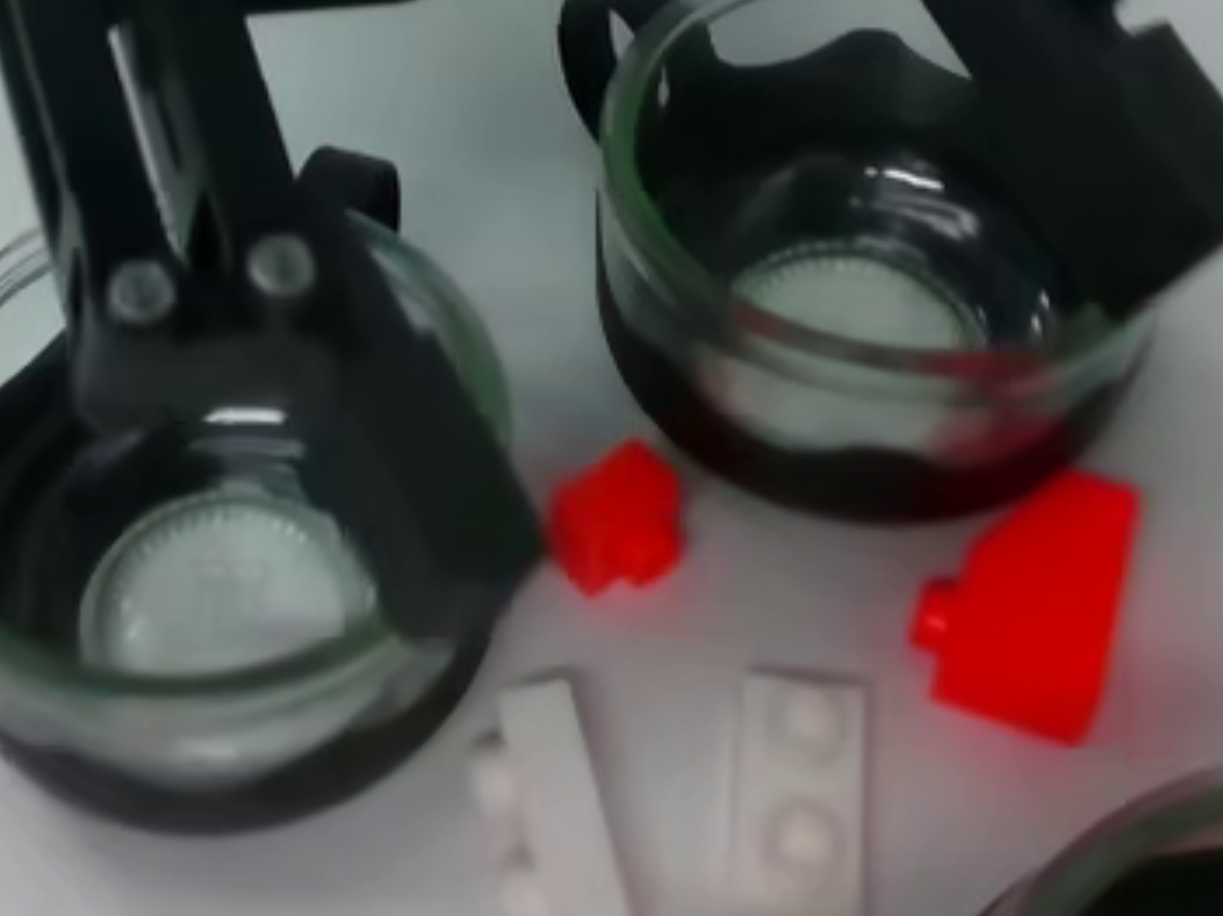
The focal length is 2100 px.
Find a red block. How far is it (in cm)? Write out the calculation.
Position in the image: (1022, 625)
Edges: (993, 717), (1052, 481)
Span in the image = √((1052 - 993)² + (717 - 481)²) = 243 px
Real span ≈ 3.1 cm
Distance from the camera = focal length · real span / span in the image = 2100 · 3.1 / 243 = 26.8 cm
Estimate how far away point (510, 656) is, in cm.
27.5
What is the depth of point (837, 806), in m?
0.258
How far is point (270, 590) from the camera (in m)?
0.282
